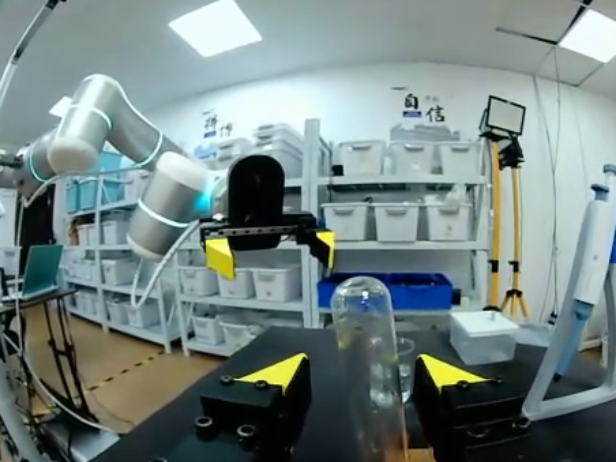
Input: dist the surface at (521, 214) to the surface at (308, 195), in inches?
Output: 68.9 inches
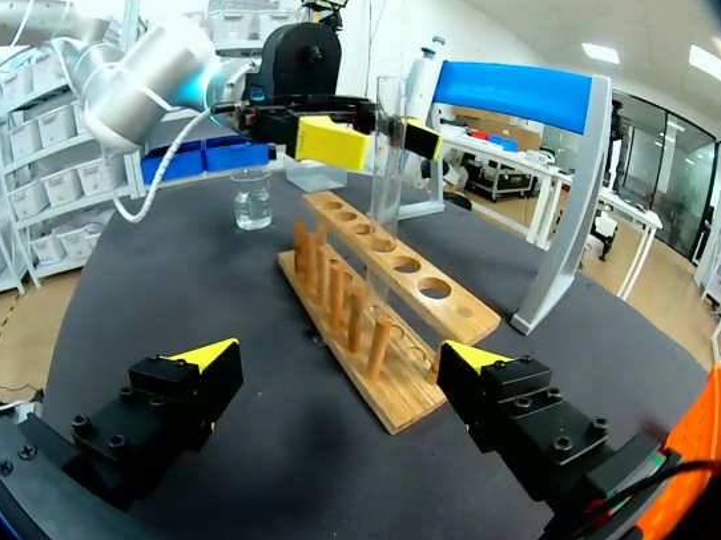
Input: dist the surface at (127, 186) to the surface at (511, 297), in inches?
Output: 77.7 inches
